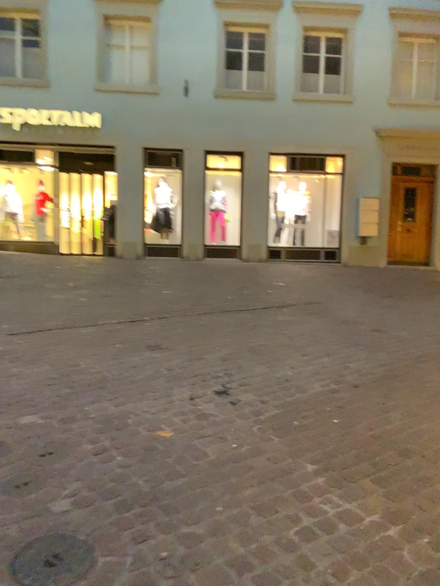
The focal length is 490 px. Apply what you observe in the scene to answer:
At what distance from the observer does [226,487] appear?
2.21m

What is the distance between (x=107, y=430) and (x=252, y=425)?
833 millimetres

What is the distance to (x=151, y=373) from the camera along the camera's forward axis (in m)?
3.70

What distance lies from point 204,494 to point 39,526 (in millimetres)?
685

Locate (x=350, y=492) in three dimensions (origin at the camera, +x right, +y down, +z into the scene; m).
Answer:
(0.60, 0.94, 2.21)

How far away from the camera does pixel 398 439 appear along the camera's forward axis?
274 cm

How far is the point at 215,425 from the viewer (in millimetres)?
2844

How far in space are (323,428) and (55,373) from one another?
6.35 feet

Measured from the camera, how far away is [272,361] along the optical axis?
413 centimetres

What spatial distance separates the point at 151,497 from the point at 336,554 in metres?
0.79

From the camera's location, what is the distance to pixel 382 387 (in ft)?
11.7

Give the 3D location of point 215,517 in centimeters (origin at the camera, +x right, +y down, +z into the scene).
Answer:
(-2, 94, 198)

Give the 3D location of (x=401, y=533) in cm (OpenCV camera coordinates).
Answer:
(72, 98, 193)

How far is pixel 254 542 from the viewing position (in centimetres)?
185

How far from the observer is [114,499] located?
2074 mm

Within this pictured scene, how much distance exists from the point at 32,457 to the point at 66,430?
0.31 m

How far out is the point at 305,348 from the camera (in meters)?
4.58
